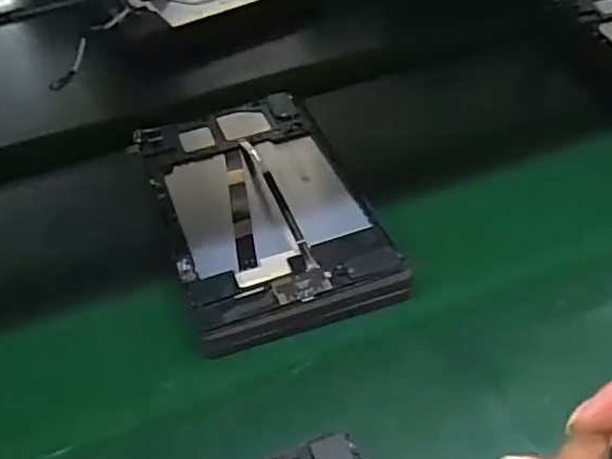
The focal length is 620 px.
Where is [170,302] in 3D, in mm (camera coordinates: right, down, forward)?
(-97, 53, 434)

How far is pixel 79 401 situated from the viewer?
0.382 metres

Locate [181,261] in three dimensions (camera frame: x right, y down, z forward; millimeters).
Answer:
(-90, 23, 442)

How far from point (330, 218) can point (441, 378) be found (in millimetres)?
146

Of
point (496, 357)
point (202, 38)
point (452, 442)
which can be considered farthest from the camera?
point (202, 38)

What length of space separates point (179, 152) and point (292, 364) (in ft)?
0.741

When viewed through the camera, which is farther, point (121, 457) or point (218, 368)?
point (218, 368)

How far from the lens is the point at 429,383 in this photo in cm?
37.6

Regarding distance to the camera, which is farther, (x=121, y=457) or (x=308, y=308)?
(x=308, y=308)

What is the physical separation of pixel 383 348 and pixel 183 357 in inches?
5.26

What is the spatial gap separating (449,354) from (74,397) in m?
0.242

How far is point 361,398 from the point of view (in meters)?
0.374

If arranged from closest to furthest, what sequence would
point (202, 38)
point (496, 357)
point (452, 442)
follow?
1. point (452, 442)
2. point (496, 357)
3. point (202, 38)

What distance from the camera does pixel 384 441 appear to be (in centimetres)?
34.8

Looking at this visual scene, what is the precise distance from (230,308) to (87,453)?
12.6 centimetres

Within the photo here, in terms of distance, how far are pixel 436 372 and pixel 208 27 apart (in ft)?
1.651

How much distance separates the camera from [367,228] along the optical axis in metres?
0.454

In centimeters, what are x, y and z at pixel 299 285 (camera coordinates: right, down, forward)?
(-0.5, 3.9, 41.8)

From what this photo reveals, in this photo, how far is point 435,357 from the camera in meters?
0.391

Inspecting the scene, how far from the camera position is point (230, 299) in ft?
1.357

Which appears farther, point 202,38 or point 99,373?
point 202,38

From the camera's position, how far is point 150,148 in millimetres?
544

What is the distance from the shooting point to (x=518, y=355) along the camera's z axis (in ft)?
1.234
